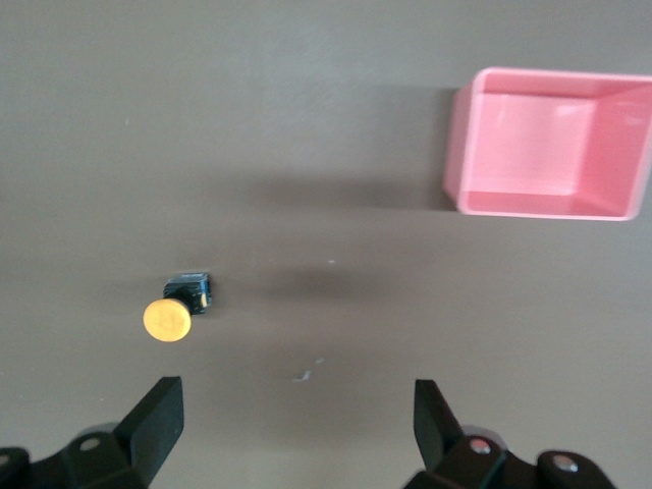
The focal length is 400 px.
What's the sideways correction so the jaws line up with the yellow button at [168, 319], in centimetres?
left 11.9 centimetres
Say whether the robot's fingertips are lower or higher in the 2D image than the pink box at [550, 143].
lower
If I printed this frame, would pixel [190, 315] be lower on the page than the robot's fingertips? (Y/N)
N
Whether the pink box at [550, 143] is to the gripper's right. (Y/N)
Y
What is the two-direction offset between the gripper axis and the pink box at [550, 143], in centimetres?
right 22.2 centimetres, up 13.2 centimetres
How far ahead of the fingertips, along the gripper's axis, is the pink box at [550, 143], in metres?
0.219 metres
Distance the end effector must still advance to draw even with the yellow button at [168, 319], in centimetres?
16.0 centimetres
